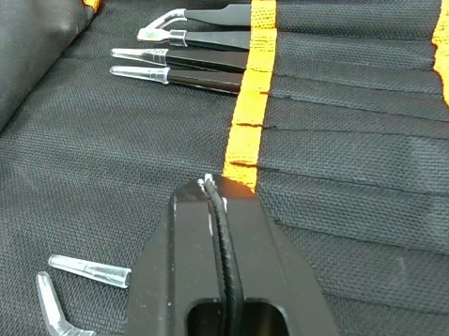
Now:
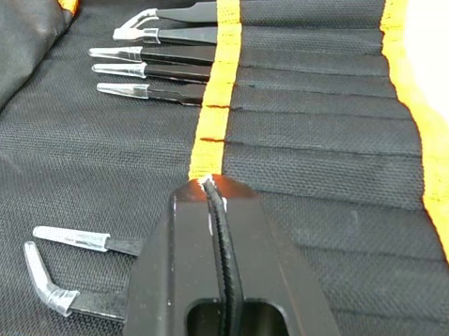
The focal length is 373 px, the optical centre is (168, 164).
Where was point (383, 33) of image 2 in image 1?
[436, 46]
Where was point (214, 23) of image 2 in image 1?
[247, 28]
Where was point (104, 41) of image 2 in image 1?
[127, 41]
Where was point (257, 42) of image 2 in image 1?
[293, 50]
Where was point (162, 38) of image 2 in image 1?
[190, 41]
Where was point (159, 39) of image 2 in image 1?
[186, 42]
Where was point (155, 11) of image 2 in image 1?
[183, 12]
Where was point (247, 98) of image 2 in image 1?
[282, 115]
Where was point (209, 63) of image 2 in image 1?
[241, 70]
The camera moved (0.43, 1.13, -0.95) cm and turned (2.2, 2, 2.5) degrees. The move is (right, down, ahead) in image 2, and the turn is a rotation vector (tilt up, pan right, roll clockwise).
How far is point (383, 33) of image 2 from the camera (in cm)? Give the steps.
Same point in image 1: (436, 46)
Lens distortion: too large to triangulate
Depth ≈ 15.2 cm
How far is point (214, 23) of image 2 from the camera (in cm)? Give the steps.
Same point in image 1: (247, 28)
Lens distortion: small
Corrected for the turn = (247, 28) rotated by (-2.2, -2, -2.5) degrees = (227, 42)
Parallax in y = 42 - 23 = 19 px
Pixels from centre = 42 - 164 = -122 px
Depth = (focal length × move down - pixels from centre × move ahead) / parallax = (373 × 1.13 - (-122) × (-0.95)) / 19 = (421.49 - 115.9) / 19 = 305.59 / 19 = 16.1 cm
